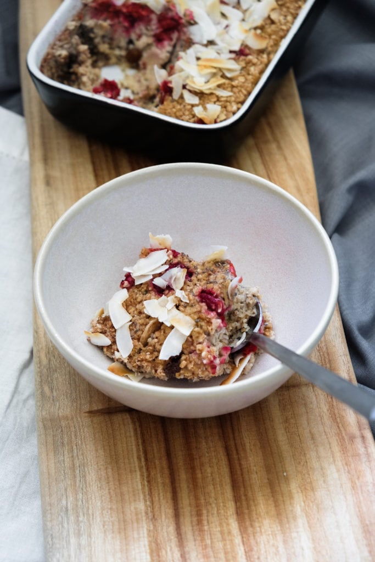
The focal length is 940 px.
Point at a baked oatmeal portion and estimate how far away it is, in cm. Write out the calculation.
Location: (177, 316)
Edges: (85, 333), (266, 311)
Apparent size = sqrt((266 - 85)**2 + (333 - 311)**2) = 182 px
Real size ~ 9.2 cm
Distance = focal length * real size / apparent size = 940 * 9.2 / 182 = 47.5 cm
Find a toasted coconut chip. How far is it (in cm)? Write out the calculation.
Location: (148, 263)
Edges: (129, 273), (166, 253)
Apparent size = sqrt((166 - 129)**2 + (273 - 253)**2) = 42 px
Real size ~ 2.2 cm
Distance = focal length * real size / apparent size = 940 * 2.2 / 42 = 49.2 cm
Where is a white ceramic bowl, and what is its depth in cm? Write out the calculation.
Location: (191, 228)
Edges: (34, 277), (335, 266)
Apparent size = sqrt((335 - 34)**2 + (277 - 266)**2) = 301 px
Real size ~ 16.2 cm
Distance = focal length * real size / apparent size = 940 * 16.2 / 301 = 50.6 cm
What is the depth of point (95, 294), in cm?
50.7
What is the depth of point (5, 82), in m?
0.655
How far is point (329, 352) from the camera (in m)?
0.503
